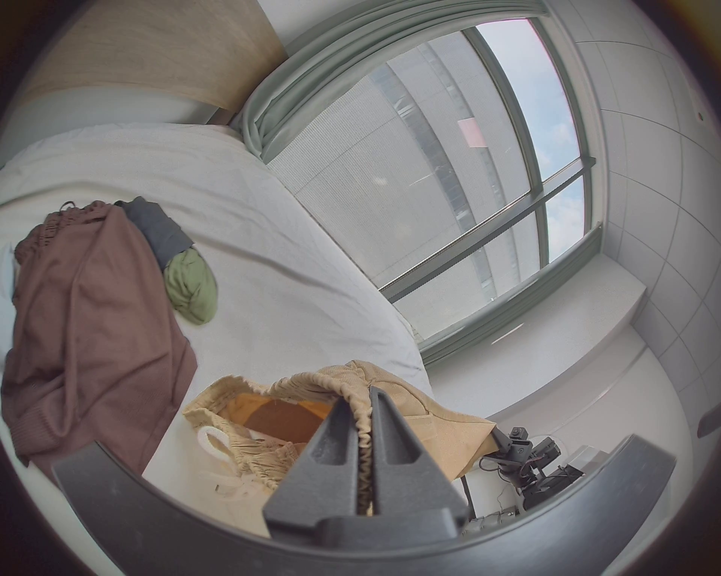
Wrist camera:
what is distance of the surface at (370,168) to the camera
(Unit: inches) 43.5 inches
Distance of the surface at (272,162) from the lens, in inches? 39.1 inches
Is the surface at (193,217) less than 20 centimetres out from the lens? no
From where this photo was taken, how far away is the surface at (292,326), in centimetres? 47.6 centimetres
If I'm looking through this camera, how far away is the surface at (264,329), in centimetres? 39.4 centimetres
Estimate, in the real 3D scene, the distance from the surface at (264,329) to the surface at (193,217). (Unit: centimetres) 31.0 centimetres
